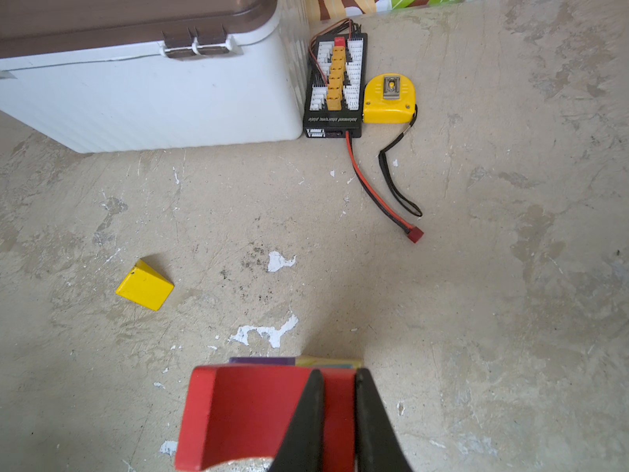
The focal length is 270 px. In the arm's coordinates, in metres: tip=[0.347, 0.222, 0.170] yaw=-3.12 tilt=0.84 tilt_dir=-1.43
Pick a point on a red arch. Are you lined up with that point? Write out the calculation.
Red arch: pixel (246, 412)
Spot straight below the gripper: (333, 385)
Offset right in the image ≈ -0.031 m
Offset up in the image ≈ -0.008 m
Image right, in the arm's axes = (cos(yaw), sin(yaw)) = (cos(-3.12), sin(-3.12)) = (-1.000, -0.022)
Image up, in the arm's axes = (-sin(yaw), cos(yaw)) = (0.022, -1.000)
Move = offset right × image right + offset up × image up = -0.031 × (-1.000, -0.022) + (-0.008) × (0.022, -1.000) = (0.031, 0.009) m
New position = tip + move = (0.347, 0.222) + (0.031, 0.009) = (0.378, 0.231) m
Length of the move = √(0.031² + 0.009²) = 0.032 m
Lined up (within 0.02 m)? 0.032 ≥ 0.02, so no
